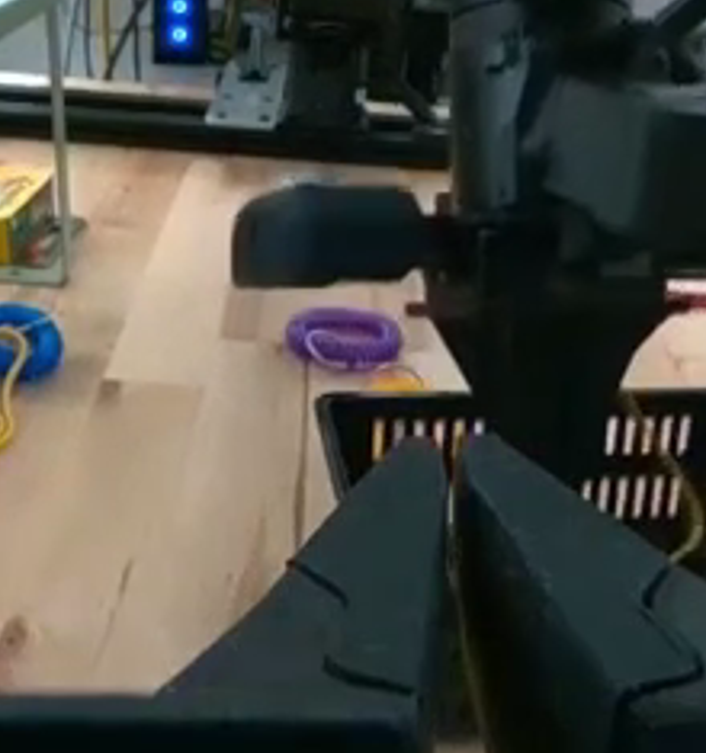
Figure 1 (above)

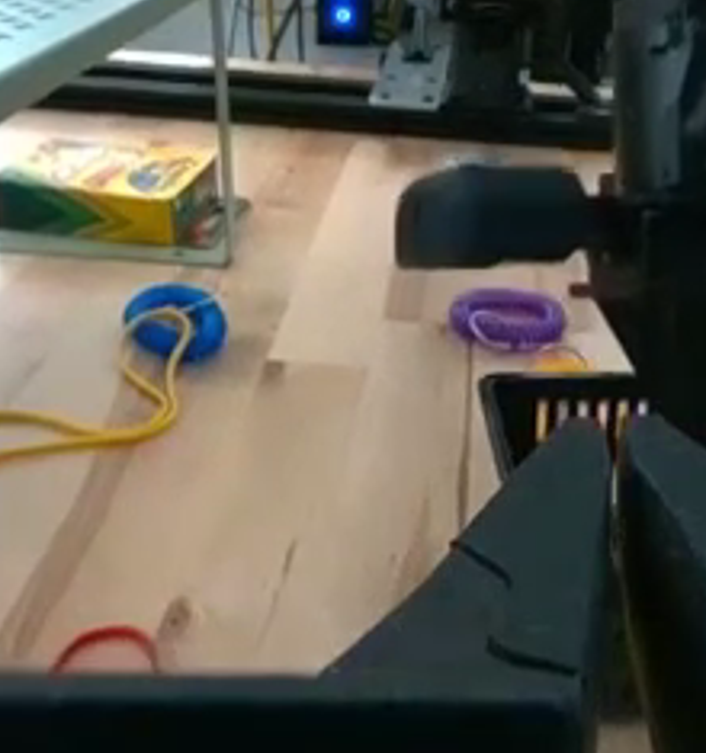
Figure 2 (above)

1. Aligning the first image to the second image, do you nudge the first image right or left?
right
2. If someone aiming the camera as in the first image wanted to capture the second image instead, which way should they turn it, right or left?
left
